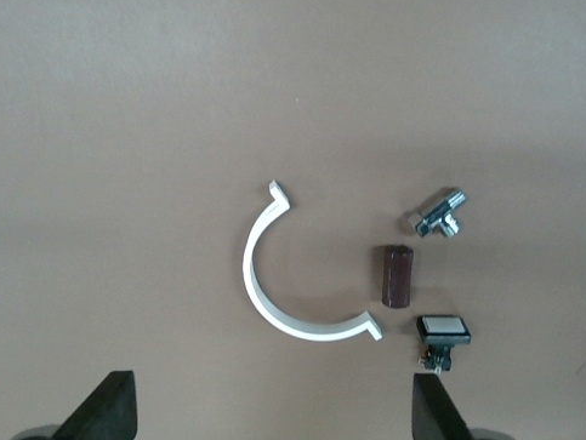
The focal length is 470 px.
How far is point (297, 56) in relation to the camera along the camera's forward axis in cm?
44.3

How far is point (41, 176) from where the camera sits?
478mm

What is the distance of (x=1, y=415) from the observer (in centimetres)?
55.6

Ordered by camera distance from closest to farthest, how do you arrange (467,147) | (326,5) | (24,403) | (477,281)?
(326,5)
(467,147)
(477,281)
(24,403)

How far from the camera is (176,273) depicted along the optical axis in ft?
1.654

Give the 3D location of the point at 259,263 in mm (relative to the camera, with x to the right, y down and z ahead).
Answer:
(-36, 46, 500)

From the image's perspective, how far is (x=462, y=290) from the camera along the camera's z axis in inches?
19.88

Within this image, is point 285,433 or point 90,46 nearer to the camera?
point 90,46

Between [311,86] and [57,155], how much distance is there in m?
0.261

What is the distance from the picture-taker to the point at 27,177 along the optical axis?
1.570ft

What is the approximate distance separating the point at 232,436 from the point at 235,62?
425mm

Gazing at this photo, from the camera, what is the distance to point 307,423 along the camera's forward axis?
0.553m

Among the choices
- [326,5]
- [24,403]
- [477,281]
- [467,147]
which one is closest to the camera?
[326,5]

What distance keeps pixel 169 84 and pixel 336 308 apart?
287mm

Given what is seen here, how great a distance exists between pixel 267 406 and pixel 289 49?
0.394 meters

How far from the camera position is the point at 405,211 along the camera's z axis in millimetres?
482

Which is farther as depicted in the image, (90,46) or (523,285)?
(523,285)

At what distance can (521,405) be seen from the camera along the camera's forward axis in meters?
0.544

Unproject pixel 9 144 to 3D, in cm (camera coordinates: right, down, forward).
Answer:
(-28.1, -7.5, 47.0)

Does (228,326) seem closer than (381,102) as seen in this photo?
No

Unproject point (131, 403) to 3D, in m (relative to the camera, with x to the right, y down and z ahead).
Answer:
(-0.052, 0.059, 0.153)

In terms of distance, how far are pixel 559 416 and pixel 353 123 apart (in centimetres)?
42.8

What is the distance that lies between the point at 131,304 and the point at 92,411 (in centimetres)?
41.1
